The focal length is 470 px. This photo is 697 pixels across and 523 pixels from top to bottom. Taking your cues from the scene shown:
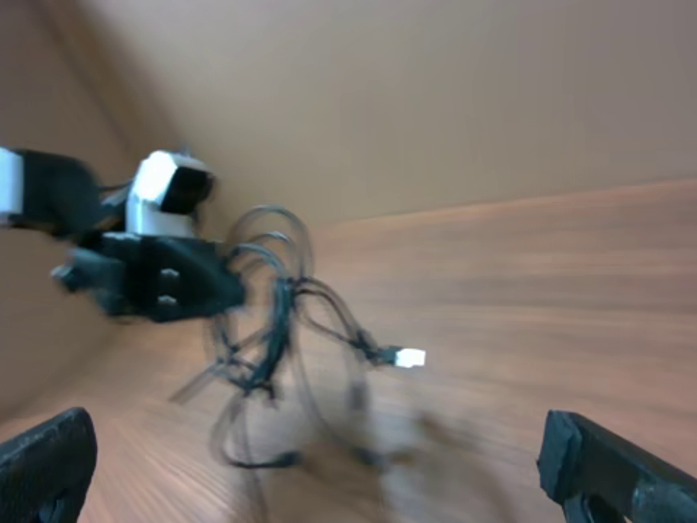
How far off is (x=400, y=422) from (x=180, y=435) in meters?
0.27

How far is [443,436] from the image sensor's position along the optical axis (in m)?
0.37

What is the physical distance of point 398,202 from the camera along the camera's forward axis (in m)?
0.79

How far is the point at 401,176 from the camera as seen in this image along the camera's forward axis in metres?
0.76

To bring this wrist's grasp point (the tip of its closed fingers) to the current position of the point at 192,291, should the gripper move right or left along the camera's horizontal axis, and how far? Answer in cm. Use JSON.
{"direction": "left", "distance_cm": 11.3}

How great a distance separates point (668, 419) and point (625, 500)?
11.35 inches

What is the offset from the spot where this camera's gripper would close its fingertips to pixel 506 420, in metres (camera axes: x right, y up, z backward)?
(0.122, -0.085, -0.263)

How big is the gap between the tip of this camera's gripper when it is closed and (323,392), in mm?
398

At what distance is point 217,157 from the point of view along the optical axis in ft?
3.31

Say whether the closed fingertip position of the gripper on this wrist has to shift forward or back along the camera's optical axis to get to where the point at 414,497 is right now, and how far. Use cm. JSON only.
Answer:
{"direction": "forward", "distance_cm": 24.1}

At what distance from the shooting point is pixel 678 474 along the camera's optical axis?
0.231 ft

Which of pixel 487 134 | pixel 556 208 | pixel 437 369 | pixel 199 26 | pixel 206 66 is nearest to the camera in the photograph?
pixel 437 369

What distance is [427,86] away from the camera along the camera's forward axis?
0.64m

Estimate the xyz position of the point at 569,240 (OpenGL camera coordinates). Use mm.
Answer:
(239, 23, -519)

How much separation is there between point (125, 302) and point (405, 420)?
245 mm

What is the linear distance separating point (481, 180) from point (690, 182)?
242mm

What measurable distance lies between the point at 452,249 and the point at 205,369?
36.5cm

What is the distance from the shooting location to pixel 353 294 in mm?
627

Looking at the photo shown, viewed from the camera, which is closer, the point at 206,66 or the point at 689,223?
the point at 689,223

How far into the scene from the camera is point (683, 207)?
1.587 ft

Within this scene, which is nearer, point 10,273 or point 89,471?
point 89,471

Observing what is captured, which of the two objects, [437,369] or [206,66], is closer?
[437,369]

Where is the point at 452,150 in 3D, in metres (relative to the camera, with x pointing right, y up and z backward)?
(0.147, 0.158, -0.676)

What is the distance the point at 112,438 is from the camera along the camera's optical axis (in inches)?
22.92

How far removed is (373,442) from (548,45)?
1.502ft

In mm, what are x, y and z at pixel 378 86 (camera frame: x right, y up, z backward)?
(42, 252, -680)

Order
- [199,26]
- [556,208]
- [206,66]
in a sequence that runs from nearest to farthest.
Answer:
[556,208], [199,26], [206,66]
